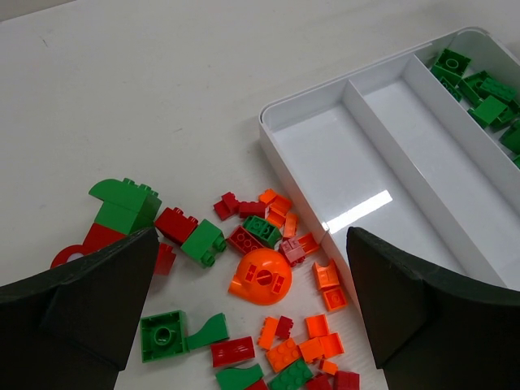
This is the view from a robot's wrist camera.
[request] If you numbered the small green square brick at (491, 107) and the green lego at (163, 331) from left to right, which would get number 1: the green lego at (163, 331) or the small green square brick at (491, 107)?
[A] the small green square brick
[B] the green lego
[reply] [B] the green lego
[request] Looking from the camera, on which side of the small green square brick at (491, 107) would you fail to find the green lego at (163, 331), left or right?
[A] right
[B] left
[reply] [A] right
